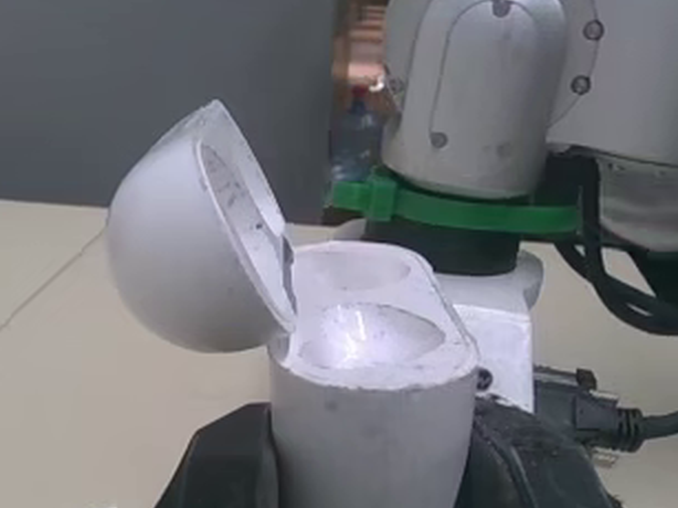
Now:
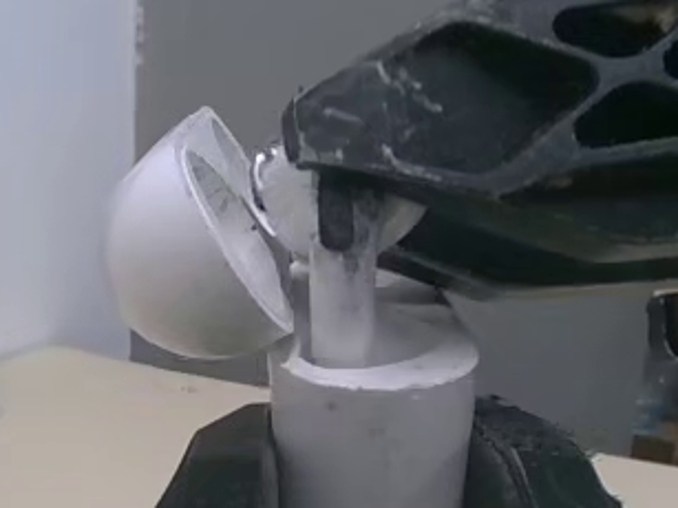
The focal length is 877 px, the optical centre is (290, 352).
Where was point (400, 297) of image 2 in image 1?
moved
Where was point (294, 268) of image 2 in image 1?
moved
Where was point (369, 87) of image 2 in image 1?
moved
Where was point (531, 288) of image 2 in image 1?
moved
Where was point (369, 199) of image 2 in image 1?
moved
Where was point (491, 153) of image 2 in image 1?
moved
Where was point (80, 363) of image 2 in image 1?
out of view
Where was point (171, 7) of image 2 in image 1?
out of view
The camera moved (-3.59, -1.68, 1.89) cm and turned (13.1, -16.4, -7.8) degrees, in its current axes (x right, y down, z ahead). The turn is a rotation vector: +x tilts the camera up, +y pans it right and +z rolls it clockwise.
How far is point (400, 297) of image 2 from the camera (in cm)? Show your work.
Same point in image 1: it moved, so can't triangulate
Depth ≈ 9.2 cm
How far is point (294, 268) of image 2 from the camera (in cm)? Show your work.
Same point in image 1: it moved, so can't triangulate
Depth ≈ 8.1 cm
